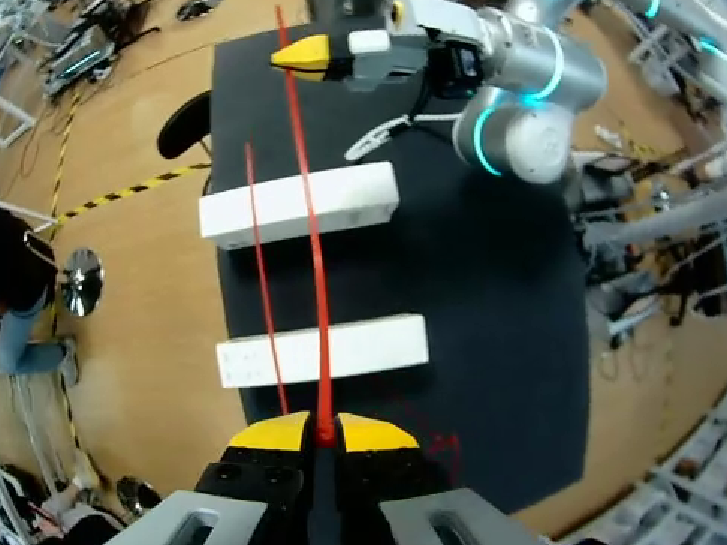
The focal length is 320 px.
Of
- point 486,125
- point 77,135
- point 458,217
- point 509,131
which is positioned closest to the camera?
point 509,131

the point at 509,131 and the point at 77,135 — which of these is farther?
the point at 77,135

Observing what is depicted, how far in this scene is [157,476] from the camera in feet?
3.673

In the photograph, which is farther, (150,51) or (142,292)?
(150,51)

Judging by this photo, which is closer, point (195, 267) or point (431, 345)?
point (431, 345)

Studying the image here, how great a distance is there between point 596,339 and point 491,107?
1.490 metres

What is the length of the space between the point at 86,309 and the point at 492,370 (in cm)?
180.6

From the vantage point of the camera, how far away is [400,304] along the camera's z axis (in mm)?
521

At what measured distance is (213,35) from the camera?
1422mm

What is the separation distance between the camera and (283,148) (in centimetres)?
53.7

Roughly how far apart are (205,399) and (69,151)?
183.3 cm

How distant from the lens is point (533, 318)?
536 millimetres

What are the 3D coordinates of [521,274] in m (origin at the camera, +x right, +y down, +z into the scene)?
(0.297, 0.003, 0.543)

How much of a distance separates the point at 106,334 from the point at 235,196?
141.4 cm

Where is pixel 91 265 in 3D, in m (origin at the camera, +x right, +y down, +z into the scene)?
(-1.407, -0.044, 1.208)

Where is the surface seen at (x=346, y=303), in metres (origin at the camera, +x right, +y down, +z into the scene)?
(-0.028, 0.050, 0.515)

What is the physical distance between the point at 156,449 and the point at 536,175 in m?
1.772

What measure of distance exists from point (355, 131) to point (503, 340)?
468 mm

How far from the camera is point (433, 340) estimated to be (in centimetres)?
51.9

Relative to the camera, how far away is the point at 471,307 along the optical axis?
52.9cm

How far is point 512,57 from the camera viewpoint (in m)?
0.236

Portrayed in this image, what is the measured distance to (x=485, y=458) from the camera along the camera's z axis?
0.502 m

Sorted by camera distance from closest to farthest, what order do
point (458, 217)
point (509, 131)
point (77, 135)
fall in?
point (509, 131) → point (458, 217) → point (77, 135)
